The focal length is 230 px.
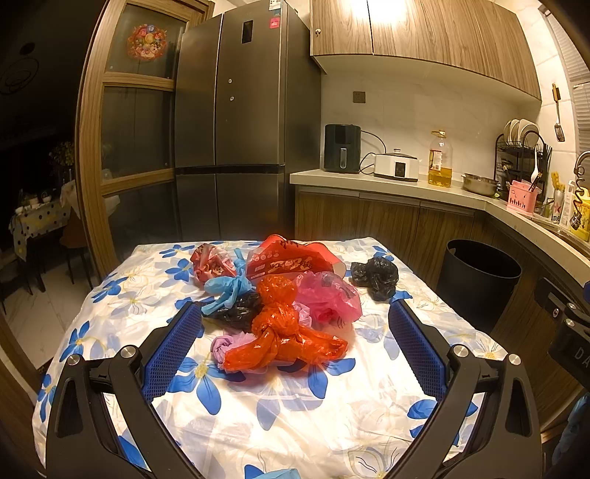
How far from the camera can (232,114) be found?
0.942 metres

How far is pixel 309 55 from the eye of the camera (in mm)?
1026

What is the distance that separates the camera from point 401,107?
1208 mm

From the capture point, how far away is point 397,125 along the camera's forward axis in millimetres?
1263

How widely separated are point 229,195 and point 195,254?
74.3cm

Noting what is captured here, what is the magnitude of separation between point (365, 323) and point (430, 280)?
89.8 cm

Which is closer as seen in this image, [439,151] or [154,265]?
[154,265]

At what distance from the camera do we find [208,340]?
279 mm

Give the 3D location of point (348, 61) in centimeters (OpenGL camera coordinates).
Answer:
(33.3, 108.7, -103.4)

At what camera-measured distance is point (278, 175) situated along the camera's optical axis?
0.989 meters

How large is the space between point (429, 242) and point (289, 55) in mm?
1121

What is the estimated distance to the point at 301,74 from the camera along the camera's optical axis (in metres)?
0.983

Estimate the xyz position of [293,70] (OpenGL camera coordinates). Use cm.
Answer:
(0.1, 84.5, -89.9)

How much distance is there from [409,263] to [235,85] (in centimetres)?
121.4

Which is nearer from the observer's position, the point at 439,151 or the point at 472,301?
the point at 472,301

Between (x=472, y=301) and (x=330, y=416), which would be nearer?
(x=330, y=416)

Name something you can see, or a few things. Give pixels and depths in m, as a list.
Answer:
- flowered cloth (295, 416): 0.188 m

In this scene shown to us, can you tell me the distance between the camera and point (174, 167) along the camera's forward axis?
122.1 cm
